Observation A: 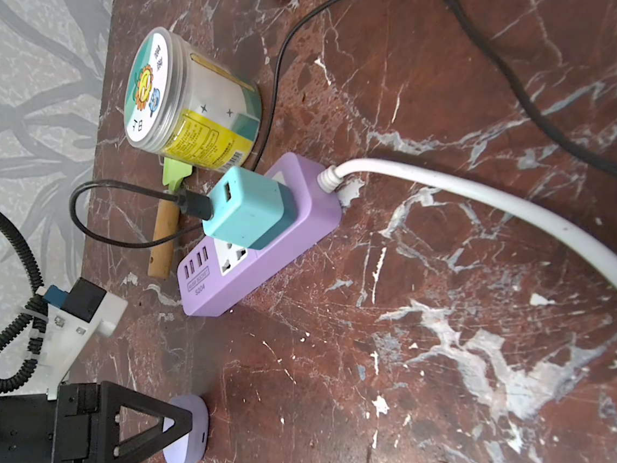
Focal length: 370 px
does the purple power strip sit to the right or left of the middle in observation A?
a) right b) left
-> b
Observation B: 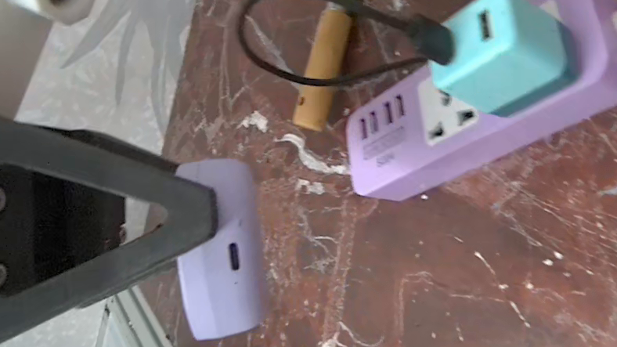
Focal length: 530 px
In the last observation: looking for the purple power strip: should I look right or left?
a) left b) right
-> b
